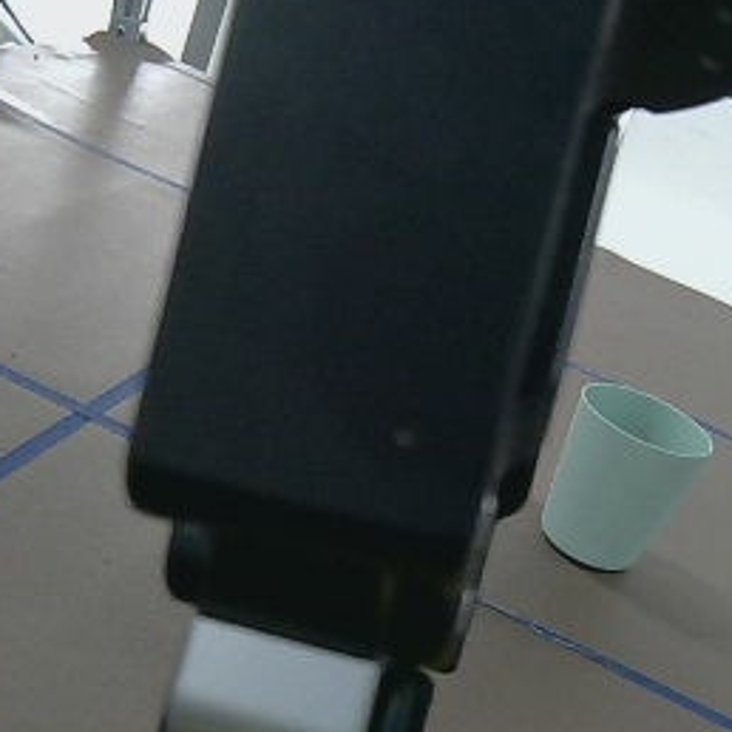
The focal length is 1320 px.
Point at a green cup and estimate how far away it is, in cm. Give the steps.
Position in the image: (636, 452)
Edge pixels: (559, 460), (680, 501)
Size in the image = √((680 − 559)² + (501 − 460)²) = 128 px
Real size ≈ 6.9 cm
Distance from the camera = focal length × real size / size in the image = 1320 × 6.9 / 128 = 71.2 cm
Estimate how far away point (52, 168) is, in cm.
99.0
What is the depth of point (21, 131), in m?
1.038
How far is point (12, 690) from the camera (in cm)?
48.2
